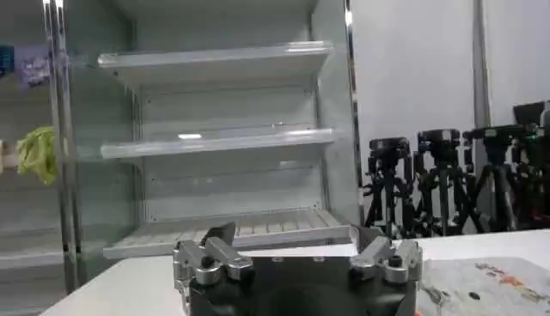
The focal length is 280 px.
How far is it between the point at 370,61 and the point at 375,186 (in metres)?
0.83

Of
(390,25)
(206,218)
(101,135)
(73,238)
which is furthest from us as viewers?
(390,25)

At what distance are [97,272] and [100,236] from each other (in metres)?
0.13

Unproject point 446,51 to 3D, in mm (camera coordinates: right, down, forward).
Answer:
(1073, -691, 1770)

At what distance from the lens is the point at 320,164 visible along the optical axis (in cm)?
145.8

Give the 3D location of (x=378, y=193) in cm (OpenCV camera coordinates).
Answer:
(48.5, 15.0, 133.7)

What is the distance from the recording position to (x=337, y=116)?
1145 millimetres

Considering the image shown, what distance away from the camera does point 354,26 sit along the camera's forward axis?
5.619 feet

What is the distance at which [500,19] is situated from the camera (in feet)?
5.84

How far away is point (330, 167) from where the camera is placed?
1.30 m

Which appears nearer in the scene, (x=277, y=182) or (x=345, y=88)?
(x=345, y=88)

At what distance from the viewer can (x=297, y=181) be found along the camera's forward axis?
145.7cm

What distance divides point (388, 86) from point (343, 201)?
962 mm

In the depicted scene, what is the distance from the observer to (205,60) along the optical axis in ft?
3.69

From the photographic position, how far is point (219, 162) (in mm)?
1432

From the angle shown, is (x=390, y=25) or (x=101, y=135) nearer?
(x=101, y=135)

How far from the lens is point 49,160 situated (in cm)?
108.8

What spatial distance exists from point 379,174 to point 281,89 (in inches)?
25.77

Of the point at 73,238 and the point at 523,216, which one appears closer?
the point at 73,238

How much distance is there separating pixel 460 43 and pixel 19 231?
8.639 ft

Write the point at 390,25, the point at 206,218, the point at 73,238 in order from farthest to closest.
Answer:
the point at 390,25
the point at 206,218
the point at 73,238

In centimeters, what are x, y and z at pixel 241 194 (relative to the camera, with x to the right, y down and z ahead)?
(-17.6, 16.6, 144.0)

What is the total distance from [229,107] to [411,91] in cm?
112.9
